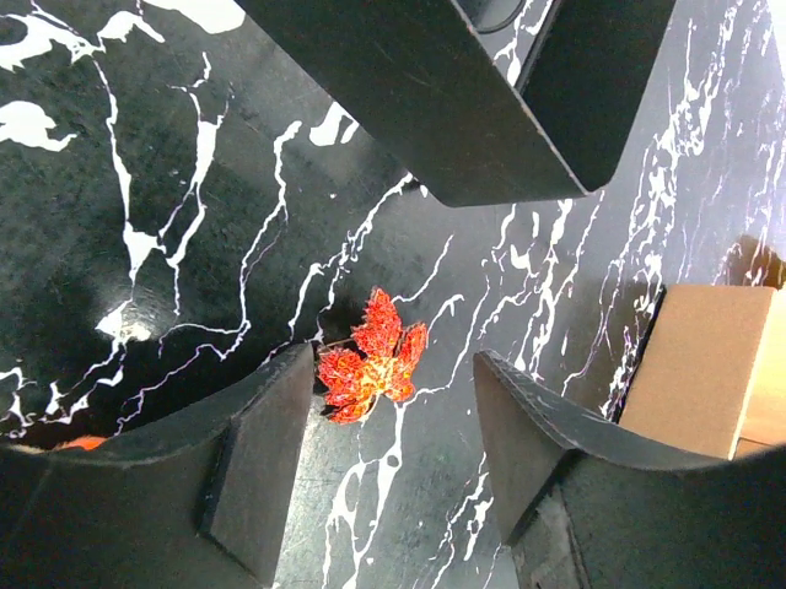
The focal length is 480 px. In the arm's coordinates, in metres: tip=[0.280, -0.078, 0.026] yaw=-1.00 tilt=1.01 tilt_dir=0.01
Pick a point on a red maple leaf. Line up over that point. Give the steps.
Red maple leaf: at (371, 356)
Spot straight below the gripper: (364, 355)
Error right in the image ≈ 0.003 m
Error up in the image ≈ -0.001 m
Image right, in the arm's axes = (cos(yaw), sin(yaw)) = (cos(-1.00), sin(-1.00)) = (0.540, -0.841)
Image up, in the arm's axes = (-sin(yaw), cos(yaw)) = (0.841, 0.540)
Move = error right × image right + error up × image up = 0.003 × (0.540, -0.841) + (-0.001) × (0.841, 0.540) = (0.001, -0.003) m
New position = tip + move = (0.280, -0.078) + (0.001, -0.003) = (0.281, -0.081) m
Distance to move = √(0.001² + (-0.003)²) = 0.003 m
Lined up before moving (within 0.02 m)? 0.003 < 0.02, so yes
